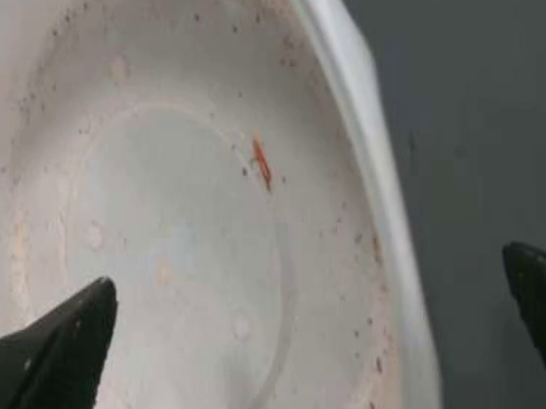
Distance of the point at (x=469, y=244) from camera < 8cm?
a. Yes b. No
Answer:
b. No
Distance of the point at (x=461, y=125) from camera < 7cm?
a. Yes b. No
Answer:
b. No
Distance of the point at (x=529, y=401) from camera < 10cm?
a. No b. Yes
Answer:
a. No
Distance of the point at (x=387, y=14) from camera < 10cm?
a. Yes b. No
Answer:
b. No
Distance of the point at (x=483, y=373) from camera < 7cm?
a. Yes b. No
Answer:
b. No
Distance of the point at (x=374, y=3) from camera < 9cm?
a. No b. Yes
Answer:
a. No
